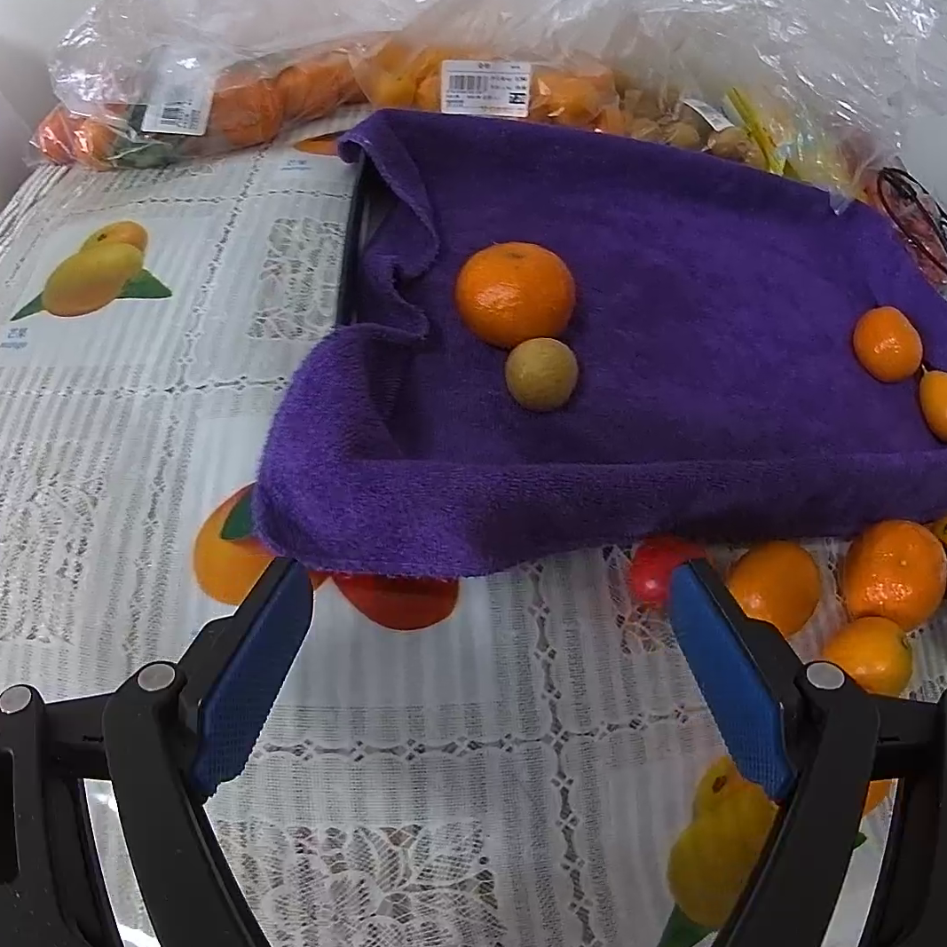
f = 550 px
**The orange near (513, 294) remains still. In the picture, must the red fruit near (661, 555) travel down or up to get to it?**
up

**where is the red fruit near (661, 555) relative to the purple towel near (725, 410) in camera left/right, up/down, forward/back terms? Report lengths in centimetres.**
left 4.4, down 4.3, back 5.5

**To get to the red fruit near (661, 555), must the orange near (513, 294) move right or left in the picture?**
right

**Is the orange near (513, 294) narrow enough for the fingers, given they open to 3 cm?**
nope

